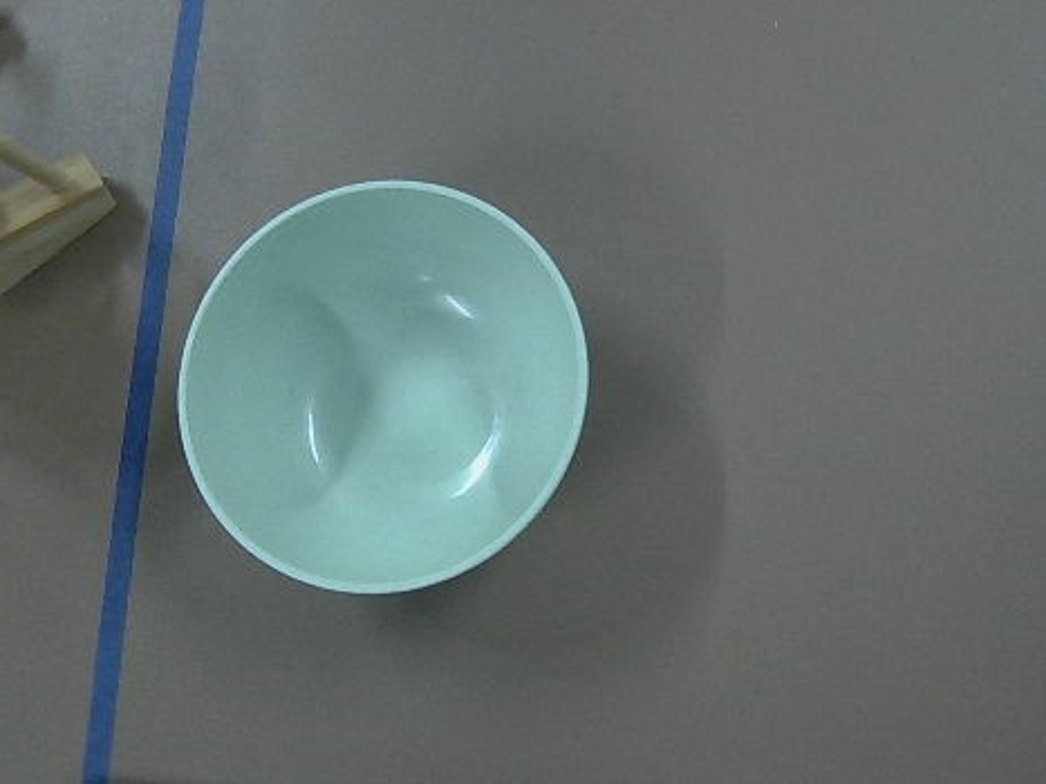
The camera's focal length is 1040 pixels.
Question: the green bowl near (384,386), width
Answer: Best guess: 13.2 cm.

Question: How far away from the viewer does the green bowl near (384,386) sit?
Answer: Depth: 38.2 cm.

